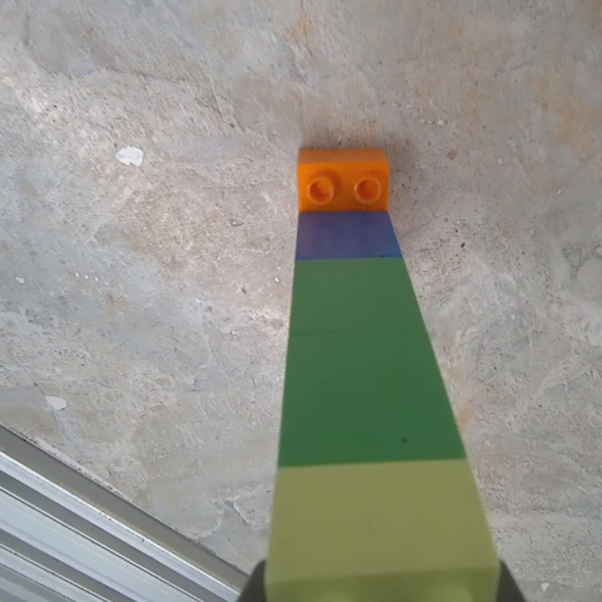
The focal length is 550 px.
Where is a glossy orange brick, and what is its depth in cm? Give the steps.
Location: (343, 178)
Opposite edges: (298, 180), (388, 179)
Apparent size = sqrt((388 - 298)^2 + (180 - 179)^2) = 90 px
Real size: about 3.1 cm
Depth = focal length * real size / apparent size = 550 * 3.1 / 90 = 18.9 cm
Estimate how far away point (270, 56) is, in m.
0.188
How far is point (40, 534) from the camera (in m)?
0.261
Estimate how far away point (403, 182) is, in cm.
21.0
